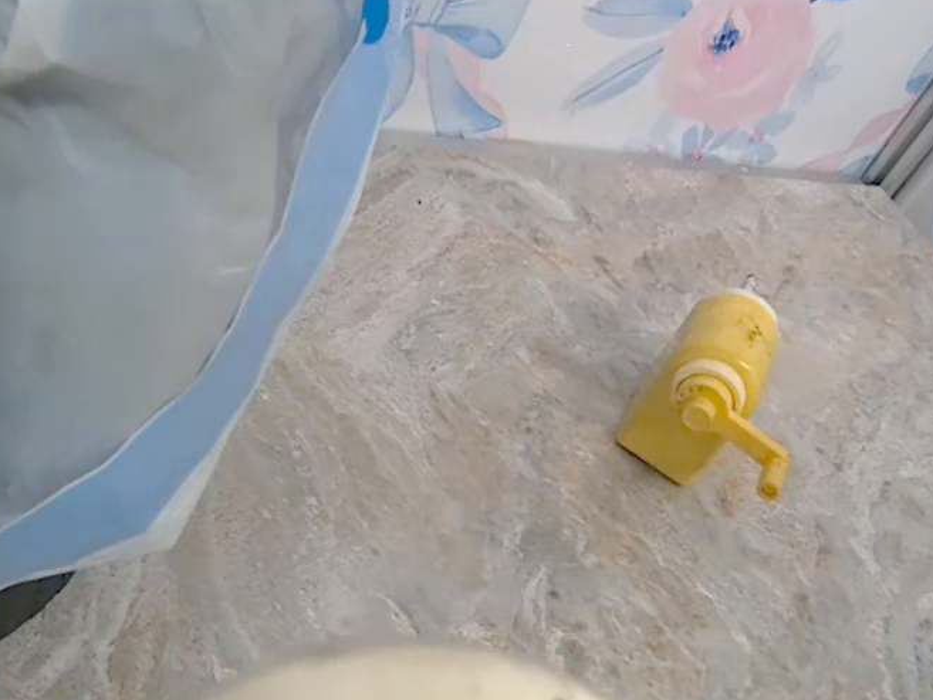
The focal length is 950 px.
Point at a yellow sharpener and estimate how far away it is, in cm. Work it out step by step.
Position in the image: (697, 405)
Opposite edges: (699, 478), (727, 291)
Apparent size = sqrt((727 - 699)^2 + (478 - 291)^2) = 189 px
Actual size ≈ 9.2 cm
Distance = focal length * actual size / apparent size = 950 * 9.2 / 189 = 46.2 cm
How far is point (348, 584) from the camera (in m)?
0.411
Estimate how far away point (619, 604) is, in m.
0.455
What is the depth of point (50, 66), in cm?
14.9
